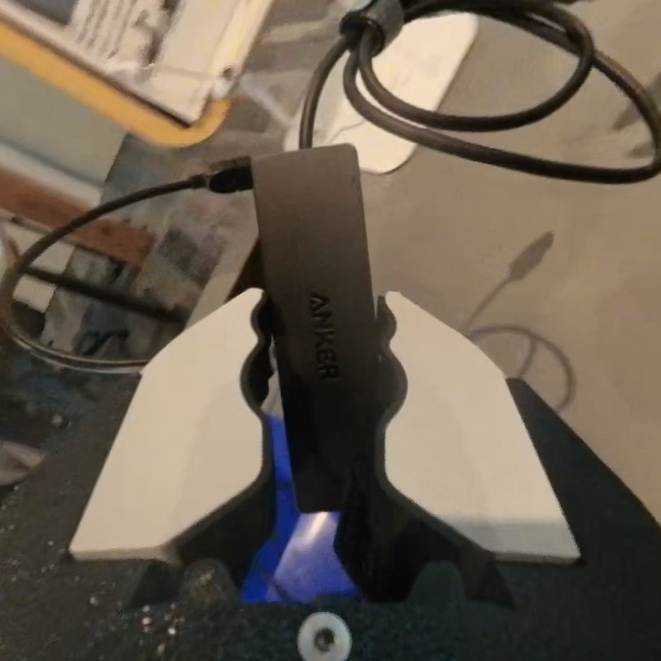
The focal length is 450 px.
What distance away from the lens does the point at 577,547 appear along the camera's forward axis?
6.4cm

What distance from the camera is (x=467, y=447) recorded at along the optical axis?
79 millimetres

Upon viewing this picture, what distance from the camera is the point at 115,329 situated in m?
2.547

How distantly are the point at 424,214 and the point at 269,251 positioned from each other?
0.315 metres

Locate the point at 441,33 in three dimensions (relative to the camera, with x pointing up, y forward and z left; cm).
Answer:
(30.0, 45.6, -10.9)

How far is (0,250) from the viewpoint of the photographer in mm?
1487

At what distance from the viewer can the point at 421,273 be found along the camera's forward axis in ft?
1.306

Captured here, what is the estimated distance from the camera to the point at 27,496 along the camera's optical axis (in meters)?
0.068

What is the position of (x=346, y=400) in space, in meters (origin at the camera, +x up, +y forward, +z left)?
(-0.021, 0.133, -0.004)

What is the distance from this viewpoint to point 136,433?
0.261ft

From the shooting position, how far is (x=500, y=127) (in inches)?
6.74

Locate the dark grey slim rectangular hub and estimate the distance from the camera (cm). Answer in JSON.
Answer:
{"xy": [315, 256], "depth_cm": 12.7}

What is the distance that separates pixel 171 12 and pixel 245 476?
1.390ft

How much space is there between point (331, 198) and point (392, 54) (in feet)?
1.516
